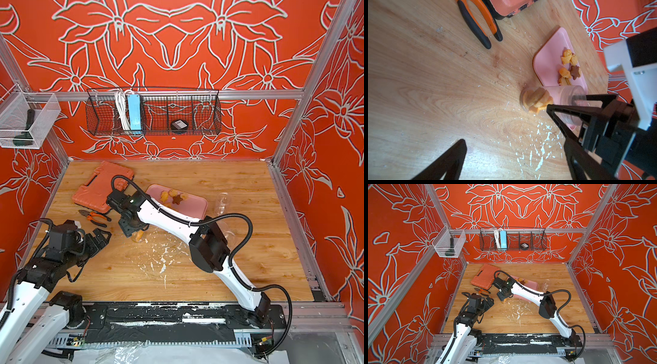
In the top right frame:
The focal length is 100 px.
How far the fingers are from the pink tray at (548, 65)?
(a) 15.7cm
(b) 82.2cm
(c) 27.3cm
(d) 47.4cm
c
